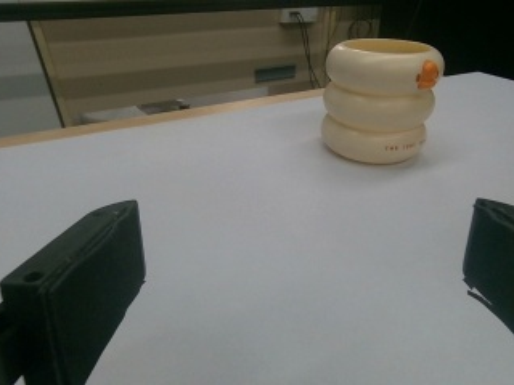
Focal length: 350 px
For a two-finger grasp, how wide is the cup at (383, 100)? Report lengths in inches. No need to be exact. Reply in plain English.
From the image, the width of the cup at (383, 100) is estimated at 4 inches.
